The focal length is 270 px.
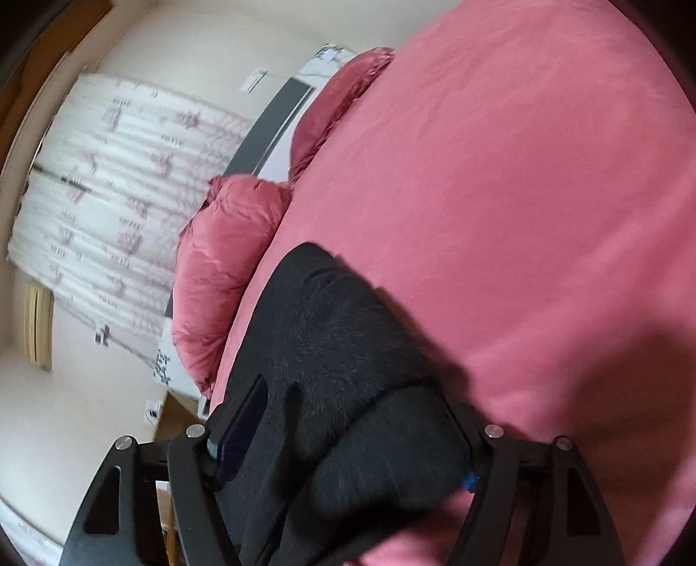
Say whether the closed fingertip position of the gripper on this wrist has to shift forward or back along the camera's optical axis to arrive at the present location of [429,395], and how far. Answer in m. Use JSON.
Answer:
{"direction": "back", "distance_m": 0.028}

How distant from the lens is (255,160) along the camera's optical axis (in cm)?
152.6

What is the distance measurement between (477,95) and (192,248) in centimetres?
109.4

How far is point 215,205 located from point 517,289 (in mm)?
1203

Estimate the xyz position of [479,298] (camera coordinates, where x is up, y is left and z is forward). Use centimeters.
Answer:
(0.2, -6.5, 11.6)

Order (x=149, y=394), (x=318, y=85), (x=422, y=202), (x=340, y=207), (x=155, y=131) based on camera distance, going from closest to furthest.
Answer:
(x=422, y=202)
(x=340, y=207)
(x=155, y=131)
(x=318, y=85)
(x=149, y=394)

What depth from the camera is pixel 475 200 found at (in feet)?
0.450

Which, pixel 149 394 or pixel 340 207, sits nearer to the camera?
pixel 340 207

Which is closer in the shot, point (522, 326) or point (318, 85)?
point (522, 326)

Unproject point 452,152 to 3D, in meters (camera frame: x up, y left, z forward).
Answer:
(0.118, -0.086, 0.173)

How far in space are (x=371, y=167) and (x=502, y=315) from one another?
0.928ft

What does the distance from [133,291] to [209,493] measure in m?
2.061

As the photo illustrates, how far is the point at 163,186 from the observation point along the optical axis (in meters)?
1.379

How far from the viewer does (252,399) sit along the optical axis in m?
0.096

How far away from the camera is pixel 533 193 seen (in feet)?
0.334

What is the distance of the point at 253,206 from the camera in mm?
899

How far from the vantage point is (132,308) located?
1523 mm

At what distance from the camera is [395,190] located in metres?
0.232

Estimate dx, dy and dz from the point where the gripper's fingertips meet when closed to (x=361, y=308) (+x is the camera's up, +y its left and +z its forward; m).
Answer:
(0.034, -0.010, 0.029)

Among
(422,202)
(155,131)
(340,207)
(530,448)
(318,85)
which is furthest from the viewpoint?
(318,85)

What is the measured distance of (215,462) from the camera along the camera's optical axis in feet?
0.212

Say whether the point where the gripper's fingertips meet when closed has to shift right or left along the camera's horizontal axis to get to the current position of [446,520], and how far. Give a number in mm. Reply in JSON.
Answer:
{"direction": "right", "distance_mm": 41}

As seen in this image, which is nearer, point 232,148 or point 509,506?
point 509,506

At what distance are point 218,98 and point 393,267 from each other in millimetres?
2086

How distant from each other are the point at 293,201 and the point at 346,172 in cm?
49.1

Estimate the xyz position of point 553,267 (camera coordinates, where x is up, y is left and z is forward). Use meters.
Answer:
(0.015, -0.087, 0.085)

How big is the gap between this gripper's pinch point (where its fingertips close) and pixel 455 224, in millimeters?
108
